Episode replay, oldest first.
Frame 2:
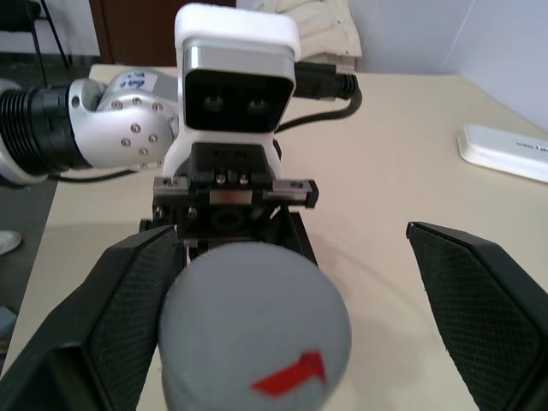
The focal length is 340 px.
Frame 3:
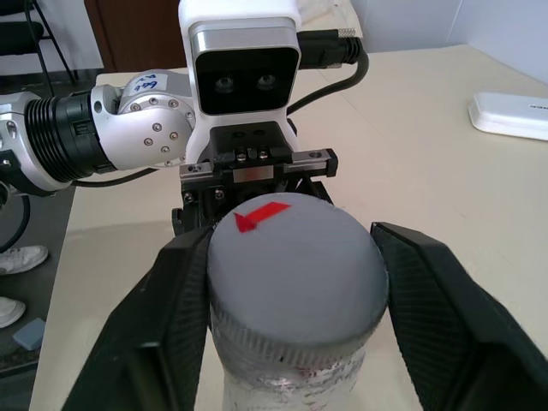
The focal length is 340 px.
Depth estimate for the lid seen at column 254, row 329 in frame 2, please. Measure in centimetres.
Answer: 7.6 centimetres
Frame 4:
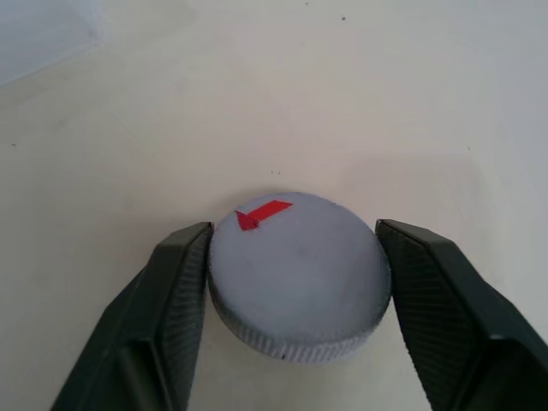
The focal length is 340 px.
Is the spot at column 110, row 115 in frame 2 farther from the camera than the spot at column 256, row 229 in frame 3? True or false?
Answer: true
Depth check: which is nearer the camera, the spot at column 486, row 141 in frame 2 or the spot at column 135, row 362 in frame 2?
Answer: the spot at column 135, row 362 in frame 2
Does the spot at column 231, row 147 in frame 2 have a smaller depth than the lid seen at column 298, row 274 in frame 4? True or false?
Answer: false
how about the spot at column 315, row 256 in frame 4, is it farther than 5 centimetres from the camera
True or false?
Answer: true
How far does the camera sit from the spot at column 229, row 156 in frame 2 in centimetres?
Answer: 15.4 centimetres
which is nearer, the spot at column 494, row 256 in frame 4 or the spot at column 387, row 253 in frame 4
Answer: the spot at column 387, row 253 in frame 4
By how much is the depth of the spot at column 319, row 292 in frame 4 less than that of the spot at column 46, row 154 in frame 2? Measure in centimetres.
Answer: 12.9 centimetres
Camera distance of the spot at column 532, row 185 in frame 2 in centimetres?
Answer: 50.1 centimetres
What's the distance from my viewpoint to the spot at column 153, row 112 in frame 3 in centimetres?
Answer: 21.3 centimetres
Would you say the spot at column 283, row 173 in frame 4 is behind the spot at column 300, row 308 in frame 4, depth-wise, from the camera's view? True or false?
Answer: true
